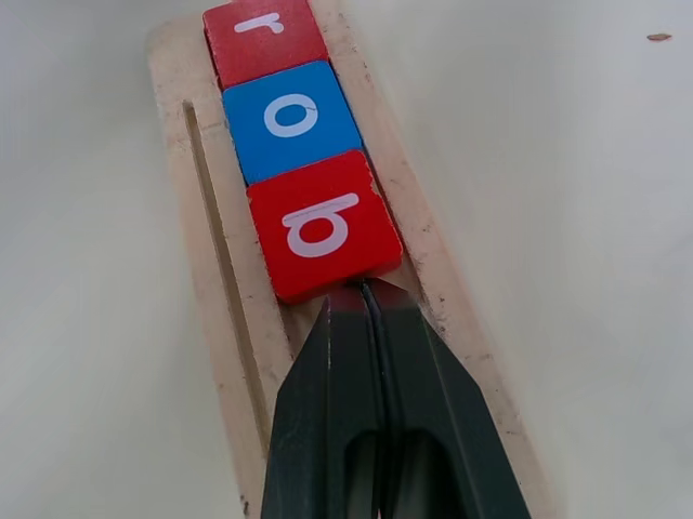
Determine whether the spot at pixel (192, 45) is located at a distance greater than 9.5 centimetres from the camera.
Yes

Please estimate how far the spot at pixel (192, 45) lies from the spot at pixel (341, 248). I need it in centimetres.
Approx. 9 centimetres

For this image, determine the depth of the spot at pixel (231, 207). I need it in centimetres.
Approx. 11 centimetres

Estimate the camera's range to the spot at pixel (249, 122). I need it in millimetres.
Approx. 114 millimetres

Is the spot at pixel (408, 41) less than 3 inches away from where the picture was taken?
No

